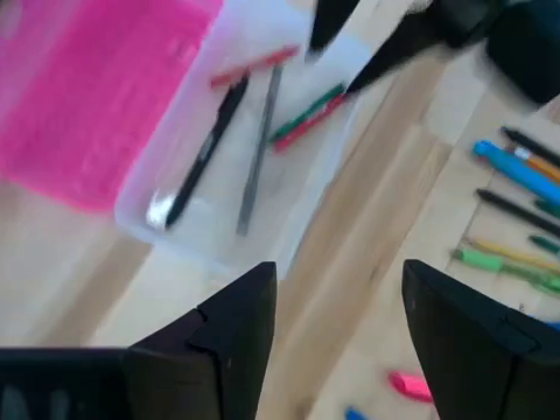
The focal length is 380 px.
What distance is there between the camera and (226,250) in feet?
1.015

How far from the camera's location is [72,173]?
1.024 feet

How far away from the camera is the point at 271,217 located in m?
0.317

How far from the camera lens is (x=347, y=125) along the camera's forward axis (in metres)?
0.337

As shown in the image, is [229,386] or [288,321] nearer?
[229,386]

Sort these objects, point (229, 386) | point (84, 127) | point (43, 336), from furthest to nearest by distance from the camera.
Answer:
1. point (84, 127)
2. point (43, 336)
3. point (229, 386)

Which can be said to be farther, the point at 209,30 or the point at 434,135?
the point at 434,135

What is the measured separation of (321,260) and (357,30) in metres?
0.219

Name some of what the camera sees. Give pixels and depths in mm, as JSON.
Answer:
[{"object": "pink lid", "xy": [84, 95], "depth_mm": 323}]

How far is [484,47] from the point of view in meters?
0.151

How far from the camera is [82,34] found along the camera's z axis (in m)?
0.331

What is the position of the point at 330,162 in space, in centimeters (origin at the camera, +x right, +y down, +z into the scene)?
(4.5, -4.1, 33.0)

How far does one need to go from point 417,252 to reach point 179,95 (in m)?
0.233

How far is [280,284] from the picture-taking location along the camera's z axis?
1.018 ft

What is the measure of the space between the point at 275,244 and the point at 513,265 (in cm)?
21.3

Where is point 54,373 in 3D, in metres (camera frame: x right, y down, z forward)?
(-0.021, 0.015, 0.036)

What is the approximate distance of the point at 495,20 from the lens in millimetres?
147

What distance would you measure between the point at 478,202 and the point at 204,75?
26.5 cm
